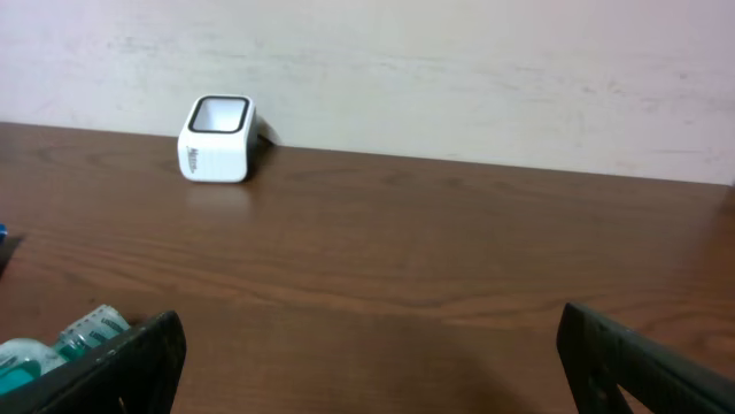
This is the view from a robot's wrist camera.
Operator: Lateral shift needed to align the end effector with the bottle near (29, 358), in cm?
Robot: 20.4 cm to the left or so.
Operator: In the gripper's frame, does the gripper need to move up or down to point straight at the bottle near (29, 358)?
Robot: Move down.
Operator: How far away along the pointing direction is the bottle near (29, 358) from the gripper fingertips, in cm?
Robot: 9.3 cm from the fingertips.
